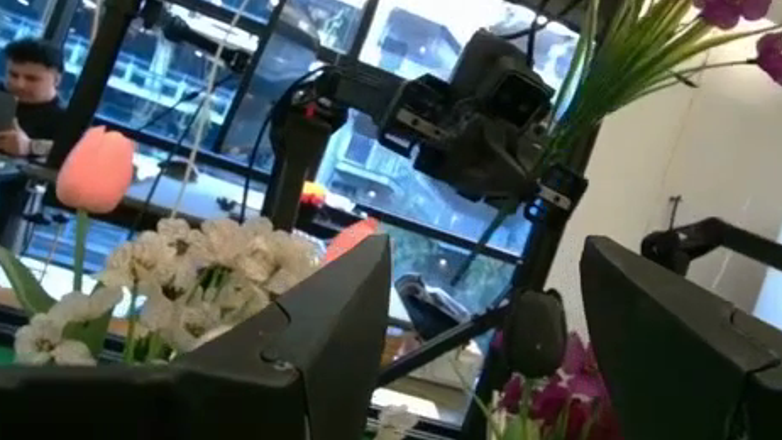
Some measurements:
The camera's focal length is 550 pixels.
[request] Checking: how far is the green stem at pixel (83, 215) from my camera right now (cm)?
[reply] around 29.7 cm
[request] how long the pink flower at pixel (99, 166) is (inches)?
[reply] around 1.8 in
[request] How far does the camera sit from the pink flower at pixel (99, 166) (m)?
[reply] around 0.297 m
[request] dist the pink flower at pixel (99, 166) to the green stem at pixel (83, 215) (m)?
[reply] around 0.028 m
